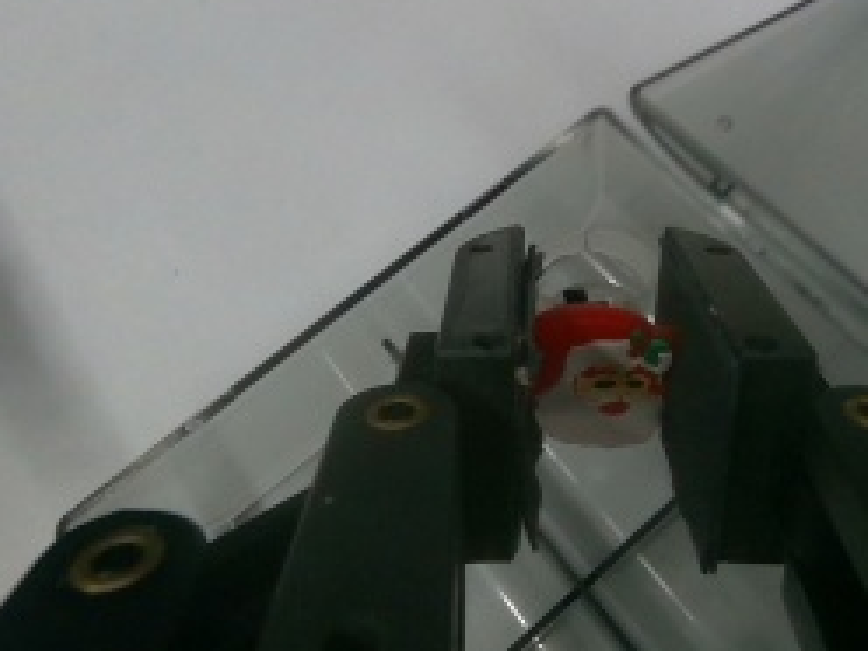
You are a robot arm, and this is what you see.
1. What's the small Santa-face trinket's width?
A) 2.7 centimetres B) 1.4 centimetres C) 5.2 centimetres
B
